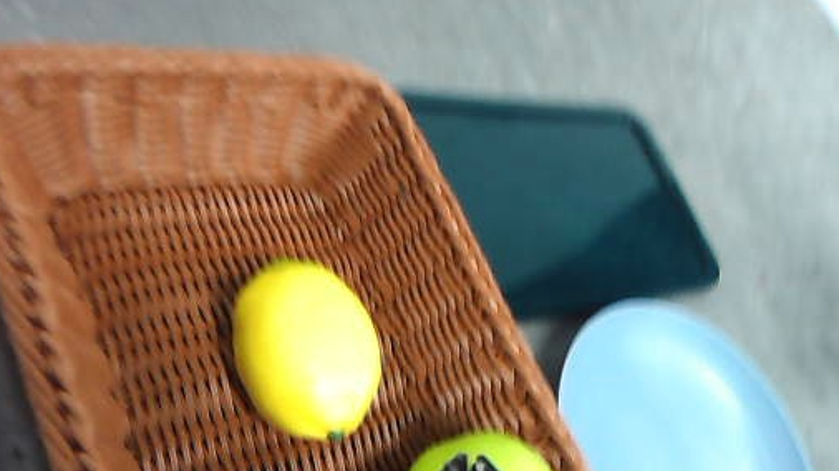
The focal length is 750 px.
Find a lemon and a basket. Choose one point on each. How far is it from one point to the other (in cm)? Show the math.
Lemon: pixel (305, 347), depth ≈ 28.9 cm
Basket: pixel (27, 286), depth ≈ 24.5 cm
Difference across the image ≈ 8.3 cm
Depth difference = 28.9 - 24.5 = 4.4 cm
Total distance = sqrt(difference across the image^2 + depth difference^2) = sqrt(8.3^2 + 4.4^2) = 9.4 cm
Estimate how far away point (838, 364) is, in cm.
60.0
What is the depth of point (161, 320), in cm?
31.9
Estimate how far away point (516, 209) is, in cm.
47.3
